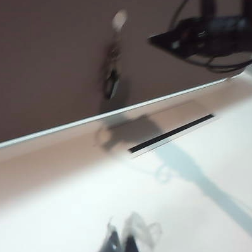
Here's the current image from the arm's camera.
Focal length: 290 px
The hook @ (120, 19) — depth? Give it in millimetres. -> about 567 mm
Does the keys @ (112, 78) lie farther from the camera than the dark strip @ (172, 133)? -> no
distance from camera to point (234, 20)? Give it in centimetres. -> about 40.9 cm
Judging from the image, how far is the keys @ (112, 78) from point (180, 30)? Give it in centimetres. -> about 22.3 cm
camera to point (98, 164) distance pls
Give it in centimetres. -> about 59.8 cm
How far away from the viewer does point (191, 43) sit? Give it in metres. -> about 0.447 m
